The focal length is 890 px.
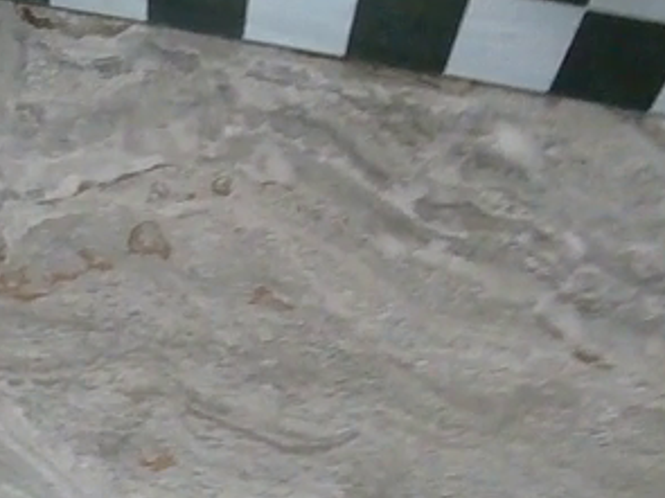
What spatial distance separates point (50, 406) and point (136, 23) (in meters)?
0.171

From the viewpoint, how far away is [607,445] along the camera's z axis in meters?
0.262

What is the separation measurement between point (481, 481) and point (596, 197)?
12.2 cm

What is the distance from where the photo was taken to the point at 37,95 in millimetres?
311

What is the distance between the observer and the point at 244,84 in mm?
332

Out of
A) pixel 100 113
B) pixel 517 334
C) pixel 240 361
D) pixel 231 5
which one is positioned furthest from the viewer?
pixel 231 5

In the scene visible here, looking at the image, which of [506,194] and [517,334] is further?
[506,194]

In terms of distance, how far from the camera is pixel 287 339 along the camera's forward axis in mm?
265

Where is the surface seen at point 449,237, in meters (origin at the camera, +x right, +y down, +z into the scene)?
(0.038, -0.004, 0.301)

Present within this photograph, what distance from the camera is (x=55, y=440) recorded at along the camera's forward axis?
0.758 ft

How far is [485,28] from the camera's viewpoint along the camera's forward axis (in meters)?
0.333

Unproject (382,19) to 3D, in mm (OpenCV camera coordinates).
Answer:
(18, -86, 334)

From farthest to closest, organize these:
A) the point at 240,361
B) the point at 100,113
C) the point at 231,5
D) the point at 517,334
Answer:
the point at 231,5 → the point at 100,113 → the point at 517,334 → the point at 240,361

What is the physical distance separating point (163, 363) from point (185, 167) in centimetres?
7.8

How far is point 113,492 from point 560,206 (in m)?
0.181

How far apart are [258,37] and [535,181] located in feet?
0.386

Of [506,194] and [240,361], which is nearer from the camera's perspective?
[240,361]

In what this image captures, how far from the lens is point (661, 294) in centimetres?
30.2

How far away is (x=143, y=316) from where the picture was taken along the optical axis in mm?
260

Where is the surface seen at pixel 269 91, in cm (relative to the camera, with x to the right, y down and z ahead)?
(-2.4, -5.9, 33.1)

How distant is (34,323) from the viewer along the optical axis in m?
0.252

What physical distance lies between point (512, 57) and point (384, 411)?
156 mm

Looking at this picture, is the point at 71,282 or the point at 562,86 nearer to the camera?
the point at 71,282
